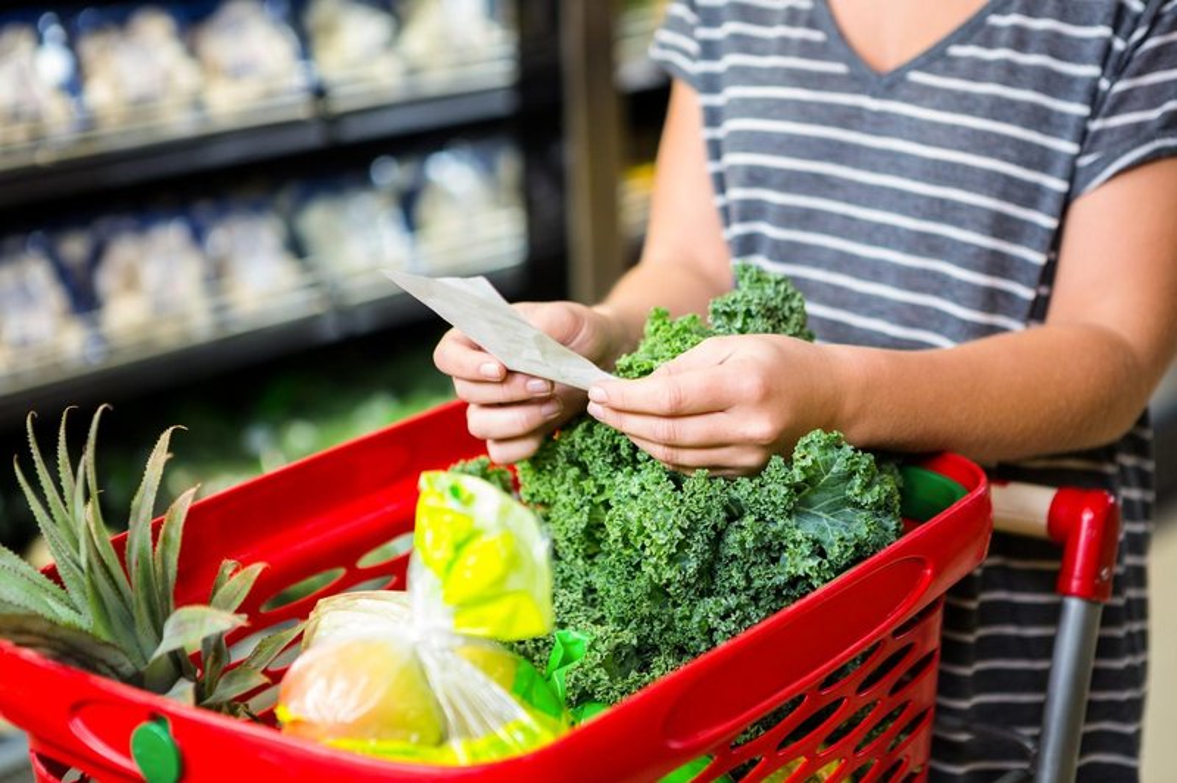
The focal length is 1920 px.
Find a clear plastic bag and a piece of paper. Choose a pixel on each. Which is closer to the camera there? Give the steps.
Clear plastic bag: at (437, 640), depth ≈ 108.4 cm
Piece of paper: at (499, 328), depth ≈ 120.6 cm
Depths: 108.4 < 120.6
Closer: clear plastic bag
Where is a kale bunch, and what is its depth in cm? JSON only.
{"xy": [696, 523], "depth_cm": 120.0}
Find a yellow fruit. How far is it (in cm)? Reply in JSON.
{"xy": [361, 695], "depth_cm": 105.5}
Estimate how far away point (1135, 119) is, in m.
1.432
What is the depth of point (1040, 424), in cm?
137.9
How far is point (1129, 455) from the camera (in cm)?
159.5
